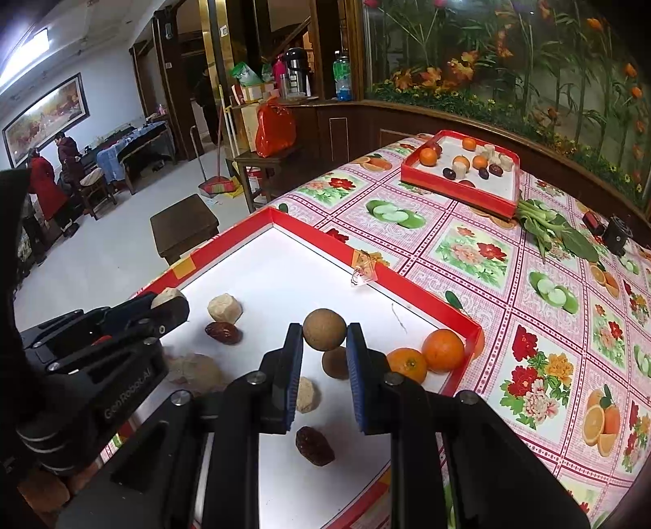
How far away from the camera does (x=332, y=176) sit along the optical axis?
1.203 feet

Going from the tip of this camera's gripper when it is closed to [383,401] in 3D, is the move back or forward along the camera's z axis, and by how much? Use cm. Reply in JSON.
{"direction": "back", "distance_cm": 6.0}

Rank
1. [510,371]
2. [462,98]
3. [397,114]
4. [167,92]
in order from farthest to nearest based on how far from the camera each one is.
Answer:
[167,92], [397,114], [462,98], [510,371]

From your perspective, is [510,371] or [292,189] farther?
[292,189]

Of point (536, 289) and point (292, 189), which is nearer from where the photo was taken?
point (536, 289)

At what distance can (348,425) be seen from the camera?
0.455 ft

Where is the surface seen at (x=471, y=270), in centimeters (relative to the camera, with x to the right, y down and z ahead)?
(15.5, 0.2, 22.8)

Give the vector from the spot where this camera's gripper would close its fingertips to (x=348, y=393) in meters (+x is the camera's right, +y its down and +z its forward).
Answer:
(0.016, 0.049, 0.026)

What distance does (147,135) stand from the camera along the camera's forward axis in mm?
2245

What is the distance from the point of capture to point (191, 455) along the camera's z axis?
0.152 ft

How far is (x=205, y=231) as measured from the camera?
0.792 meters

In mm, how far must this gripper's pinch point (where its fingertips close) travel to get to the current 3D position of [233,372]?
87

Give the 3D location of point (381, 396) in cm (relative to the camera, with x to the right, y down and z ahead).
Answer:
(1.9, 4.1, 7.1)

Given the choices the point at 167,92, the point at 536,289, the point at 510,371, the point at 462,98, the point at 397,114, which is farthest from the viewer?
the point at 167,92

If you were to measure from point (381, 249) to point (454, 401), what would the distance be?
20.8 centimetres

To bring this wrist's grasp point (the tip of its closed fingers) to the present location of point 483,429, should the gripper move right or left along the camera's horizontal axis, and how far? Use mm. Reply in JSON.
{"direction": "right", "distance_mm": 45}

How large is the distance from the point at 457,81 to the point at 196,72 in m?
3.350

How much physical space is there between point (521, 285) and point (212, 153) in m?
3.460

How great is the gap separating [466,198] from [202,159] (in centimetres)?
325.7

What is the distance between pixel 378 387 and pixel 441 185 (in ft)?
1.085

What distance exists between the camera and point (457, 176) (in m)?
0.350

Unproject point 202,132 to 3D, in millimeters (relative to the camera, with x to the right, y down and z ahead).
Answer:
(-1913, -2162, 3248)

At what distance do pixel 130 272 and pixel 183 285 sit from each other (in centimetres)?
164.6

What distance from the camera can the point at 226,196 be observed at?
1.884 m

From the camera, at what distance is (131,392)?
0.063 meters

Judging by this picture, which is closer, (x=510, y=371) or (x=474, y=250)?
(x=510, y=371)

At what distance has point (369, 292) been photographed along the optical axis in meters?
0.217
